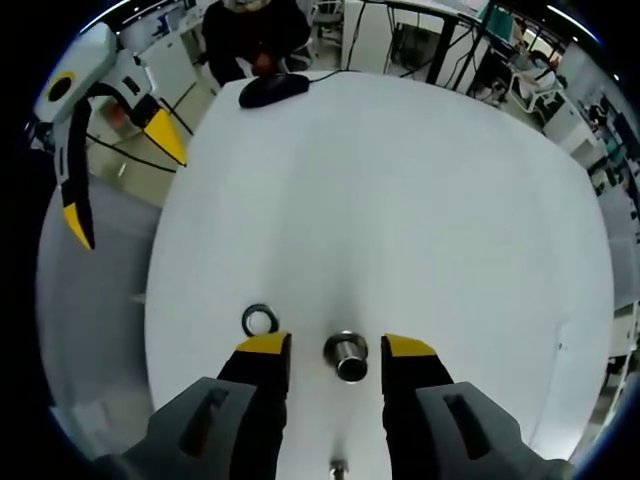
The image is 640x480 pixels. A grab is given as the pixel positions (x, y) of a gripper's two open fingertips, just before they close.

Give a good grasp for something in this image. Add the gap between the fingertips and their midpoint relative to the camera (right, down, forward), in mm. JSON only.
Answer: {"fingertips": [[319, 366], [375, 346]], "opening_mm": 40, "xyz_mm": [14, 76, 129]}

